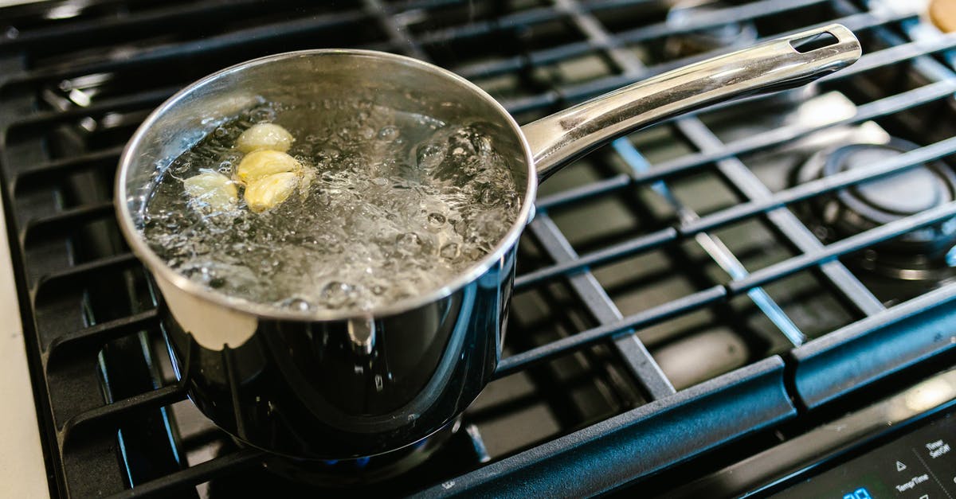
Between the pot rim and the point at (929, 386), the one closer to the camera is the pot rim.
Of the point at (490, 224) and the point at (867, 28), the more remote from the camera is the point at (867, 28).
Along the camera's viewing axis, the peeled garlic clove at pixel (264, 165) is 48 cm out.
In this image, the depth of the pot handle is roughly 48 cm.
The camera is separated from the point at (744, 421) by 48 cm.
